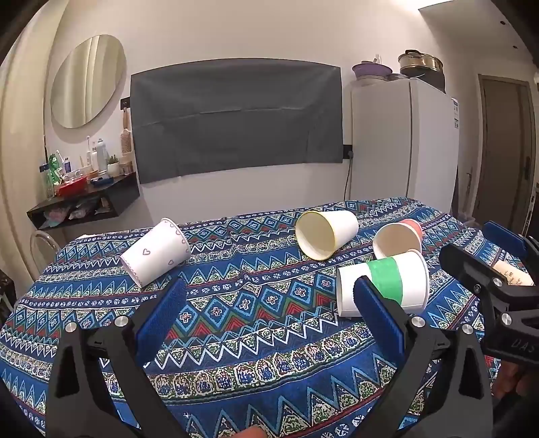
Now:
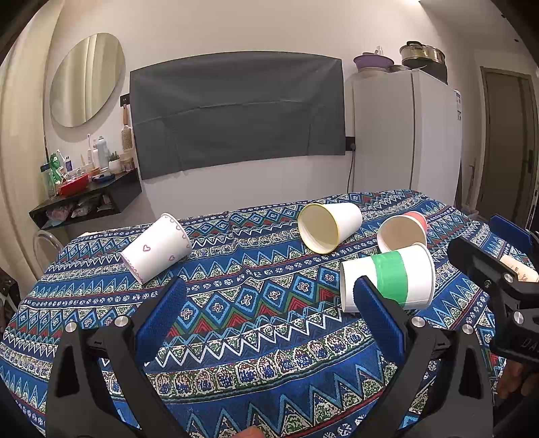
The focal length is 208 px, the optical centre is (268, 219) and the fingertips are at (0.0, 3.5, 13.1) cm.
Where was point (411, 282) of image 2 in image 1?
[406, 288]
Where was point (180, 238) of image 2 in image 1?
[179, 243]
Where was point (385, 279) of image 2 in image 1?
[381, 284]
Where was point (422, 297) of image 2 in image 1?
[416, 302]
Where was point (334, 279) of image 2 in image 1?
[330, 284]
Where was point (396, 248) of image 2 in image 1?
[391, 254]
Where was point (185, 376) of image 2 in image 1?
[184, 377]
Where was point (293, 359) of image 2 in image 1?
[291, 362]
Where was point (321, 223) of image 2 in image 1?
[318, 231]
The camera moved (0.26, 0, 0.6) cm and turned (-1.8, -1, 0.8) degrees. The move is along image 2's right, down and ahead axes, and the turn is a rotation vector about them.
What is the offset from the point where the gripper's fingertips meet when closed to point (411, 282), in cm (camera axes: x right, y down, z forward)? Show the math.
Same point in image 1: (406, 288)
Lens distortion: too large to triangulate
Depth: about 14.8 cm
Right of the camera: about 12.8 cm
Down from the camera: about 5.7 cm
From the fingertips = (right, down, depth) - fingertips = (12.8, 5.7, 14.8) - (0.0, 3.5, 13.1) = (12.8, 2.2, 1.7) cm
Is that point where the fingertips would close? no
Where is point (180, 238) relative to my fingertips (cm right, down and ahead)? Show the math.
Same point in image 1: (179, 243)
Lens distortion: small
Corrected for the turn = (179, 243) rotated by (1.8, 1, -0.8) degrees = (184, 237)
Disparity in x = 184 - 180 = 4 px, too small to triangulate
Depth: about 25.9 cm
Right of the camera: about -11.7 cm
Down from the camera: about 2.6 cm
From the fingertips = (right, down, depth) - fingertips = (-11.7, 2.6, 25.9) - (0.0, 3.5, 13.1) = (-11.7, -0.9, 12.8) cm
Is that point where the fingertips would close? no
